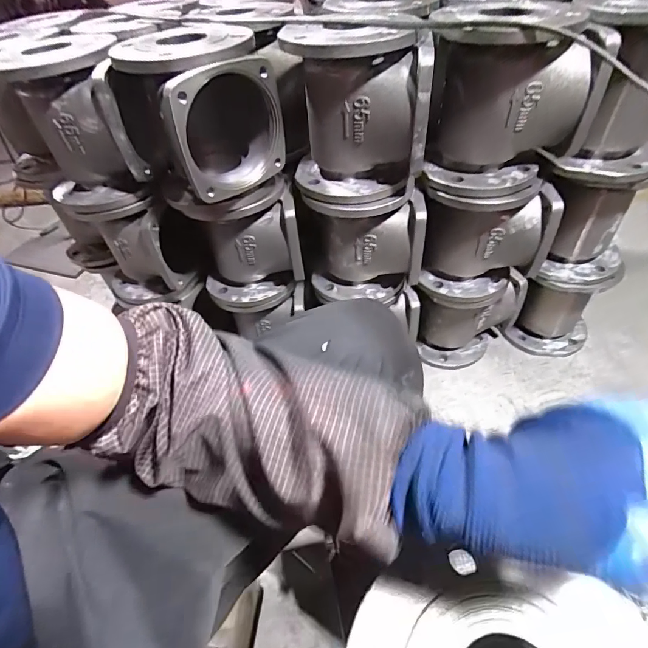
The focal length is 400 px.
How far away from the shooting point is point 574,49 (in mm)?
456

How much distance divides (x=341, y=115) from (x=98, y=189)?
1.277ft

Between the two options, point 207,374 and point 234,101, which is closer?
point 207,374

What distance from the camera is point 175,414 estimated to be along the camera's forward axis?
22.8 centimetres

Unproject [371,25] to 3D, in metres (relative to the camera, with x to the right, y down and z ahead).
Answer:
(0.053, -0.335, 0.448)

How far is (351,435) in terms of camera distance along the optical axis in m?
0.187

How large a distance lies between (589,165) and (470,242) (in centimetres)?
18.8

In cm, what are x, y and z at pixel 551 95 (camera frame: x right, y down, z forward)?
(27.7, -27.9, 48.7)

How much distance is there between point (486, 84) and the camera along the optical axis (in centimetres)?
51.2

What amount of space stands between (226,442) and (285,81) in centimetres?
60.4

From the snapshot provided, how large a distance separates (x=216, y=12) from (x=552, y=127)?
522 mm

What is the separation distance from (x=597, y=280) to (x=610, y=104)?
0.969ft

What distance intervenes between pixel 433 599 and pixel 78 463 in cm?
27.3

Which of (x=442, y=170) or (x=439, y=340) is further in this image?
(x=439, y=340)

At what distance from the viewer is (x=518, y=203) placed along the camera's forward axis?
582 mm

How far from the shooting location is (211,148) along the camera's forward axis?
0.608m

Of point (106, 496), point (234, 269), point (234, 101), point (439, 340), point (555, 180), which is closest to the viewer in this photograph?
point (106, 496)

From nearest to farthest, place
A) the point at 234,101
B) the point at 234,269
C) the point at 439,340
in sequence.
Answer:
the point at 234,101 → the point at 234,269 → the point at 439,340

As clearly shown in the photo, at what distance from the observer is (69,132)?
543 millimetres

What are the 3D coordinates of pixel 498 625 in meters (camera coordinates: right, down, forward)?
(0.101, 0.175, 0.233)

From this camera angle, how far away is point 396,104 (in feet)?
1.625

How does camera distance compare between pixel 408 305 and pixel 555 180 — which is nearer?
pixel 555 180

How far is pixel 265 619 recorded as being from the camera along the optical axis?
0.567m
